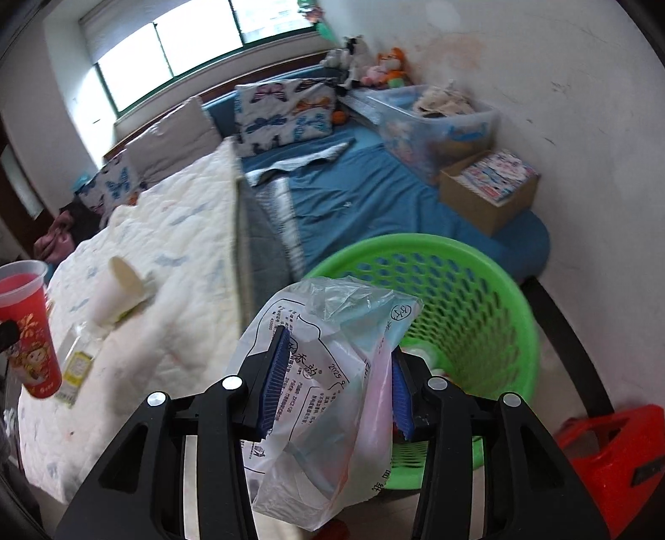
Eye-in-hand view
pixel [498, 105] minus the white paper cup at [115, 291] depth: 35 cm
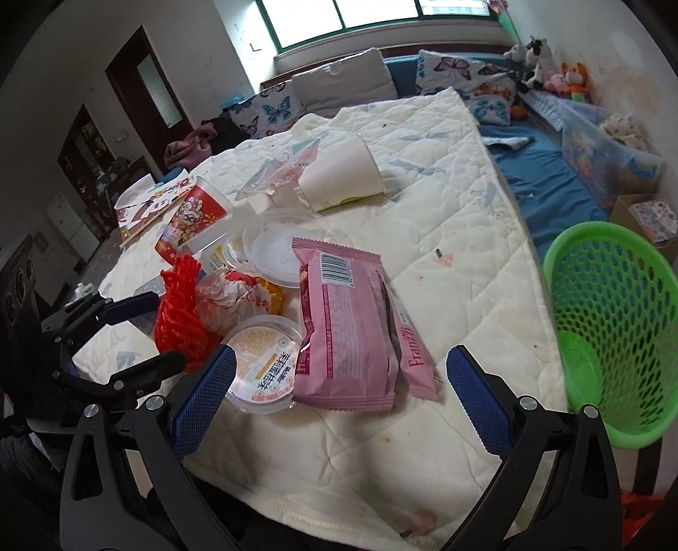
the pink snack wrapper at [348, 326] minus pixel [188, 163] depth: -136 cm
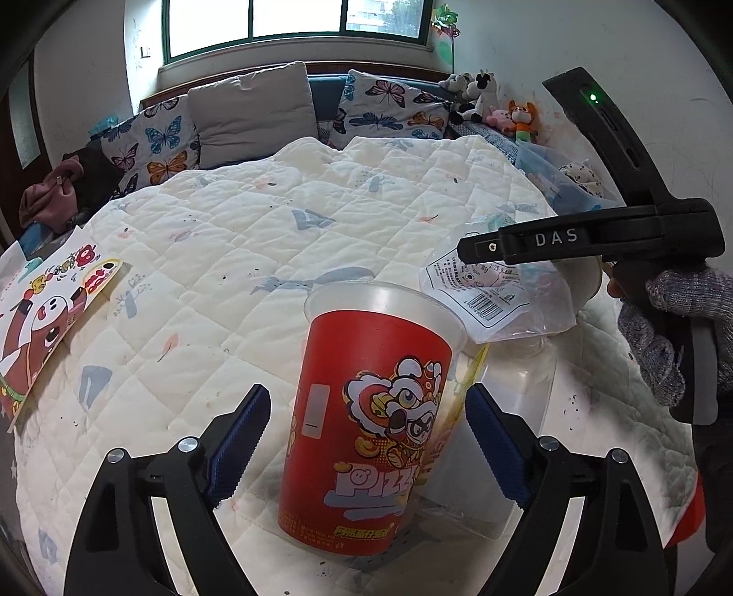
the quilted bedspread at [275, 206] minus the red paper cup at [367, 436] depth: 20 cm
